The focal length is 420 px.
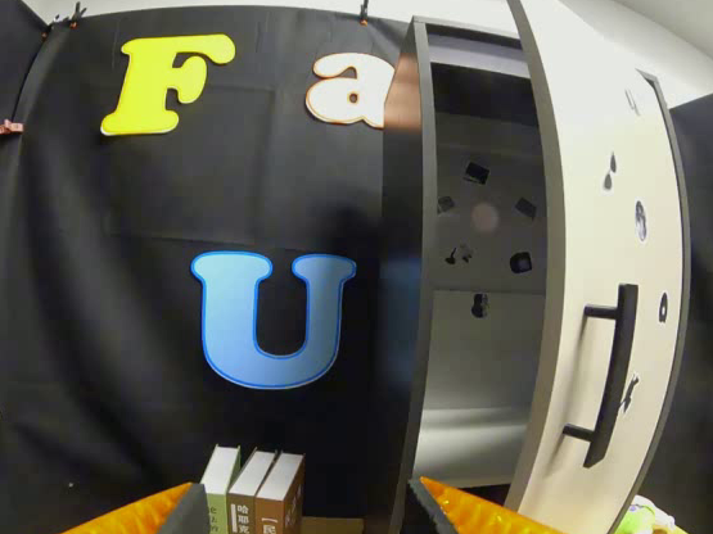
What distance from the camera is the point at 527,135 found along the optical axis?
79.6 cm

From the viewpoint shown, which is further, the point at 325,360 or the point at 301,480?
the point at 325,360

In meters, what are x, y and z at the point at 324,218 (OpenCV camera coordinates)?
(-0.065, -0.114, 0.843)

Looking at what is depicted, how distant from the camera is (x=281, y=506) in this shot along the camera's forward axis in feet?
1.50

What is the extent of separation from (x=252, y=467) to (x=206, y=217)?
1.810ft

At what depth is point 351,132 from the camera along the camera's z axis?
86.8 centimetres

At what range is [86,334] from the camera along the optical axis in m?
0.68

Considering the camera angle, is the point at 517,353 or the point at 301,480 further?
the point at 517,353

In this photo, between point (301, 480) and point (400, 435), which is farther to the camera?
point (301, 480)

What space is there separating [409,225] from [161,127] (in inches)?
24.60

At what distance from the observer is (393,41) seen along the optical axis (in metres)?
0.92

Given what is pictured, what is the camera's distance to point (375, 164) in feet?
2.86

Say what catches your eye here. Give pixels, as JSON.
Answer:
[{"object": "black handle", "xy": [614, 375]}]

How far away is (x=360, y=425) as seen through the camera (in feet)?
2.69

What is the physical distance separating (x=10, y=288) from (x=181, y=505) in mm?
822

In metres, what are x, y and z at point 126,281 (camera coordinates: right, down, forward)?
(-0.463, 0.028, 0.737)

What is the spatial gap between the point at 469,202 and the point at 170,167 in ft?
2.02

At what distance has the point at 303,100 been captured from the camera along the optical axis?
85.5 cm
